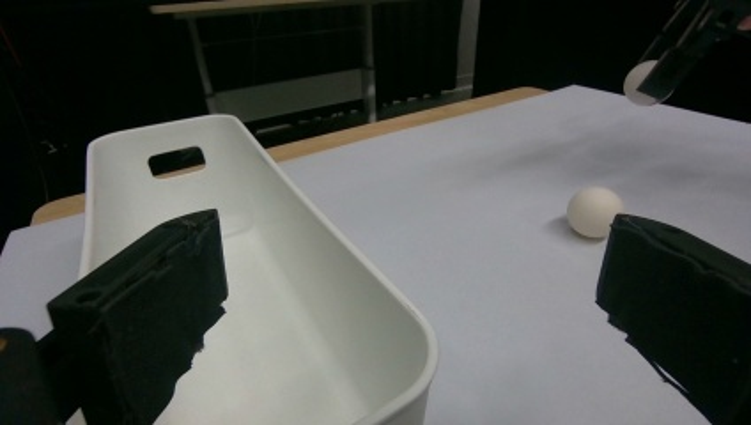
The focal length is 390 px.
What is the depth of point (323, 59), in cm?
204.8
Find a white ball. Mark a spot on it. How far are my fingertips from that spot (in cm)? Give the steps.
Where the fingertips would meet: at (408, 238), depth ≈ 11.4 cm
White ball: at (596, 204), depth ≈ 29.2 cm
Forward = object depth − fingertip depth = 29.2 − 11.4 = 17.8 cm
Right of the fingertips ≈ 15.8 cm
Down from the fingertips ≈ -1.4 cm
Distance = √(forward² + right² + down²) = √(17.8² + 15.8² + (-1.4)²) = 23.8 cm
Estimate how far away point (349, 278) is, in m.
0.163
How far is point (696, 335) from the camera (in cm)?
6.5
